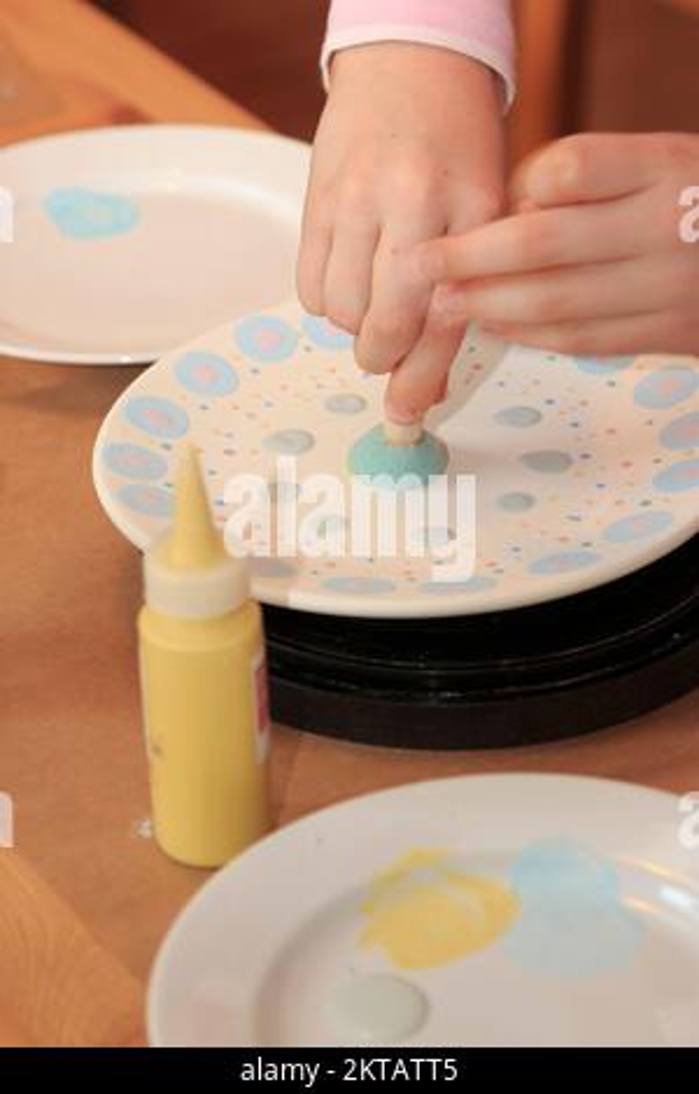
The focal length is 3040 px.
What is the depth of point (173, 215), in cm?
132.6
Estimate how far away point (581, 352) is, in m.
1.10
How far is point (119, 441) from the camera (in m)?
1.07
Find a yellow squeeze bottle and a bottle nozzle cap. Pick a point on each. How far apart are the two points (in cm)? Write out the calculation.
Yellow squeeze bottle: at (203, 685), depth ≈ 89.5 cm
Bottle nozzle cap: at (194, 555), depth ≈ 88.3 cm
Gap in the image plane ≈ 3.8 cm
Depth gap = 89.5 − 88.3 = 1.2 cm
Straight-line distance = √(gap in the image plane² + depth gap²) = √(3.8² + 1.2²) = 4.0 cm
